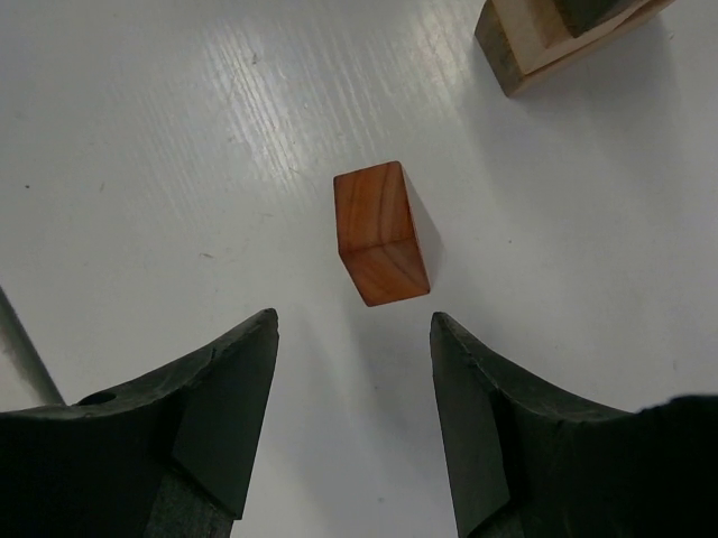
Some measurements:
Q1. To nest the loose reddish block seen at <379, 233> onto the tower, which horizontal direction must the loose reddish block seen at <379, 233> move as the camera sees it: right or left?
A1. right

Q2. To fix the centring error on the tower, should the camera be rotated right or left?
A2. right

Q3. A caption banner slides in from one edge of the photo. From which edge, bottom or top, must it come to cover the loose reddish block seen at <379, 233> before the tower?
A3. bottom

